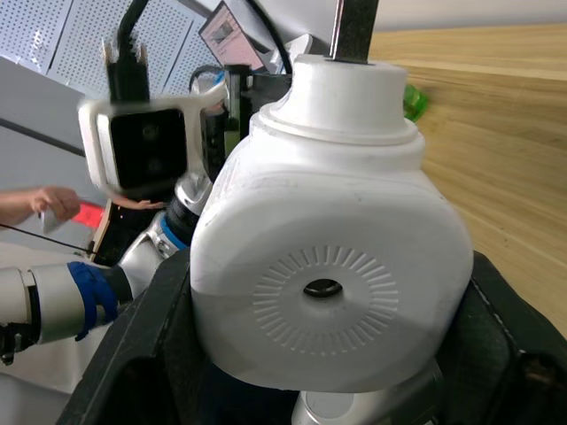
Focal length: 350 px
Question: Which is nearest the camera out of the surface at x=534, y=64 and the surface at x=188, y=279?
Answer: the surface at x=188, y=279

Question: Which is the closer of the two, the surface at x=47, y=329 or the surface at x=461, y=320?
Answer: the surface at x=461, y=320

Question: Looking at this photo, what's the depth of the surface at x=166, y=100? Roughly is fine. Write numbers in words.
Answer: one hundred seventy-eight millimetres

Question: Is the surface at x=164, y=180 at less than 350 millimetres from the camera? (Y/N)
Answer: Y

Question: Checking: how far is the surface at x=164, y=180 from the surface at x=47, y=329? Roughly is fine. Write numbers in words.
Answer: one hundred eighty-eight millimetres

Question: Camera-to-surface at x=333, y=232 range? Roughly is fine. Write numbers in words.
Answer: sixty-four millimetres

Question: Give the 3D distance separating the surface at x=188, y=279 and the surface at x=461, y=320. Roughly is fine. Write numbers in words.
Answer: sixty millimetres

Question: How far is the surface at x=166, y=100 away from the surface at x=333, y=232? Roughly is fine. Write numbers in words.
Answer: one hundred forty-eight millimetres

